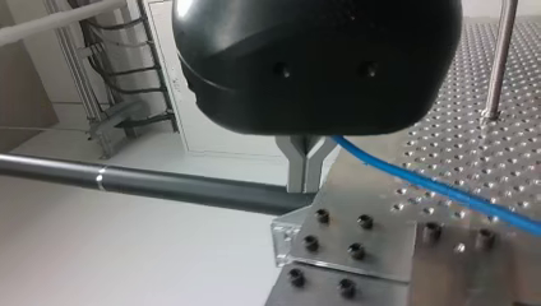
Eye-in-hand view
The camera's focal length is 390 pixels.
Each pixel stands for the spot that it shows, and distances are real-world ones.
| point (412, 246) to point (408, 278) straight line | 28 mm. |
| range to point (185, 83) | 1666 mm. |
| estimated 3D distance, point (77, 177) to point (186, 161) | 1372 mm. |
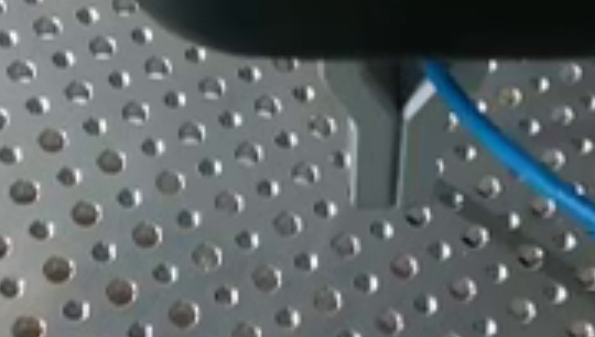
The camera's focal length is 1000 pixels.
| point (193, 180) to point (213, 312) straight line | 45 mm. |
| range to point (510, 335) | 320 mm. |
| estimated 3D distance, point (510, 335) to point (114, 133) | 144 mm. |
